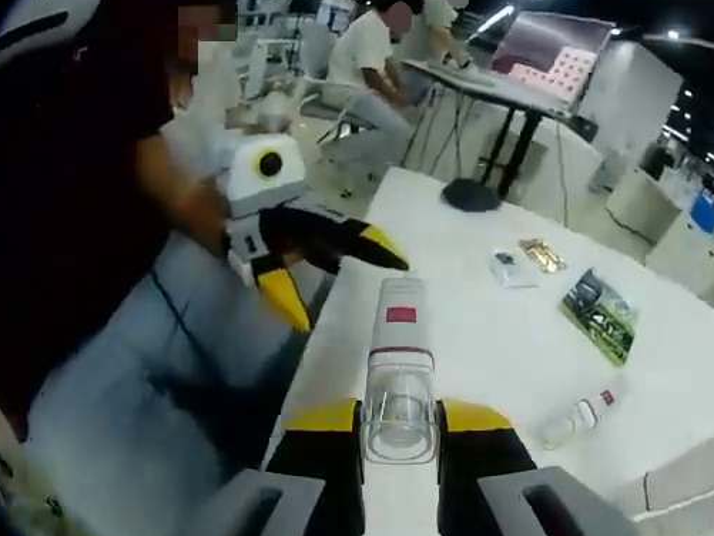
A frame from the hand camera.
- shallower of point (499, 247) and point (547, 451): Point (547, 451).
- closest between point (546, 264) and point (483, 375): Point (483, 375).
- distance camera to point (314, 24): 1.334 meters.
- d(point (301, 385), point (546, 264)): 0.345 meters.
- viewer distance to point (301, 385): 0.203 meters.
